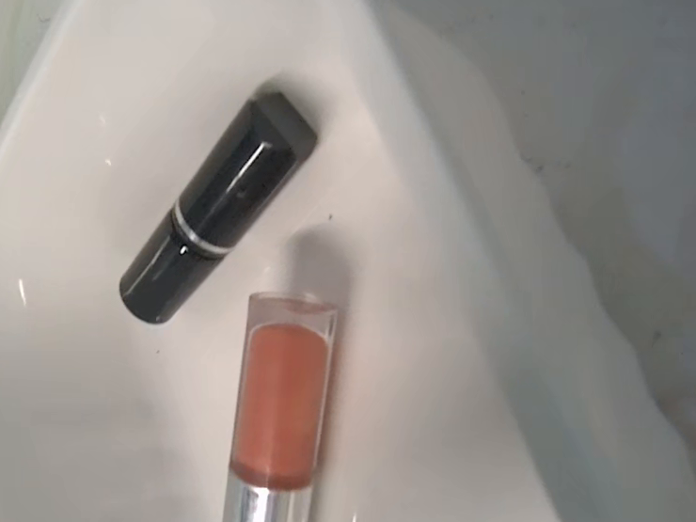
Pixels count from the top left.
Which is more close to camera, point column 216, row 308 or point column 536, row 49?
Point column 536, row 49, by the look of it.

Point column 276, row 242 is how far from the camera?
About 17.9 centimeters from the camera.

Distance of point column 17, row 158 from the lens?
About 14.5 centimeters.

What distance separates point column 121, row 19 from the camera?
Depth: 12.6 centimeters.

